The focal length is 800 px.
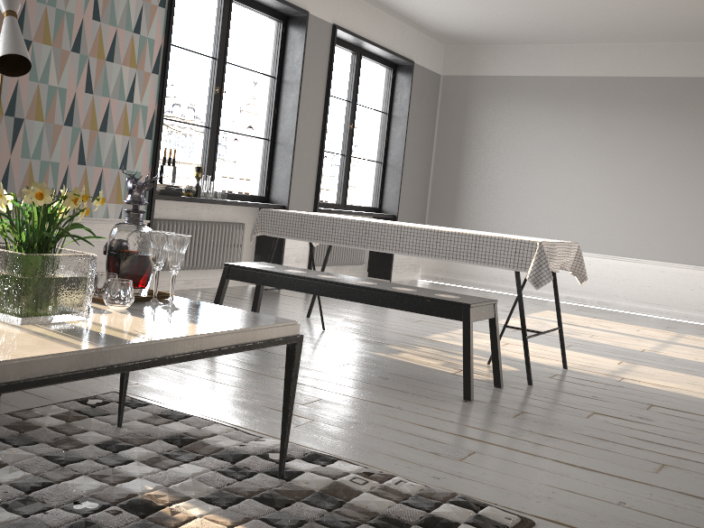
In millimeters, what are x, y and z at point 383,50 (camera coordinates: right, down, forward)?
(344, -2347, 8690)

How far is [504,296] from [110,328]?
24.9 feet

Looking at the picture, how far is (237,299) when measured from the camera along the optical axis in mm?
6548

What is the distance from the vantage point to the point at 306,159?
768 cm

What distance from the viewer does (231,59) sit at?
5374 centimetres

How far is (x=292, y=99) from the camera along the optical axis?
24.3ft

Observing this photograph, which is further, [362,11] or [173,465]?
[362,11]

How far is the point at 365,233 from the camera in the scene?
191 inches

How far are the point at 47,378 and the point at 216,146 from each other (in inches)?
210

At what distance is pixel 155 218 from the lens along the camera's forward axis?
630 cm

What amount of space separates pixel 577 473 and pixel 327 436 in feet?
3.01

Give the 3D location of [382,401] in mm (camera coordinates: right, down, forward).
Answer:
(136, 621, 3690)

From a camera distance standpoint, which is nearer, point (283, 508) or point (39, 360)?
point (39, 360)

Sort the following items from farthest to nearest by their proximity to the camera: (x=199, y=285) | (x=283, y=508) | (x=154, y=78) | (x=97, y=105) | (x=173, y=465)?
1. (x=199, y=285)
2. (x=154, y=78)
3. (x=97, y=105)
4. (x=173, y=465)
5. (x=283, y=508)

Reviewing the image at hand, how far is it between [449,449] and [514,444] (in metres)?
0.33

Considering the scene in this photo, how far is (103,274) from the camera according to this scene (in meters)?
2.39

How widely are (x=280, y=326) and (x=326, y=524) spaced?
0.56 metres

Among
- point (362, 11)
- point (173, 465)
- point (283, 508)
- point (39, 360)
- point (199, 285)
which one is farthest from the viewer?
point (362, 11)

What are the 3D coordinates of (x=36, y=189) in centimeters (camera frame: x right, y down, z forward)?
(-75, -18, 187)

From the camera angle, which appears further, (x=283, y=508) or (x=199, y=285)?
(x=199, y=285)

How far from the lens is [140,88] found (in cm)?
568

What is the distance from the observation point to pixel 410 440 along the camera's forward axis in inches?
123

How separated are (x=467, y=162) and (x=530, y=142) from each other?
2.71 ft
